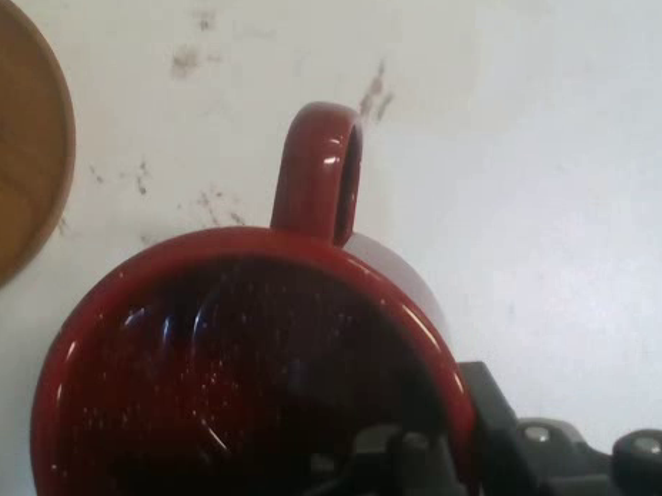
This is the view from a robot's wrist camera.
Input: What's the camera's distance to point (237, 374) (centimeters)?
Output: 22.2 cm.
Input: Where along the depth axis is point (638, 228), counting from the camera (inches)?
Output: 14.4 in.
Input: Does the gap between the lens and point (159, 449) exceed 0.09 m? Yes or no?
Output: Yes.
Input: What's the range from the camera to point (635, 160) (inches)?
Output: 14.6 in.
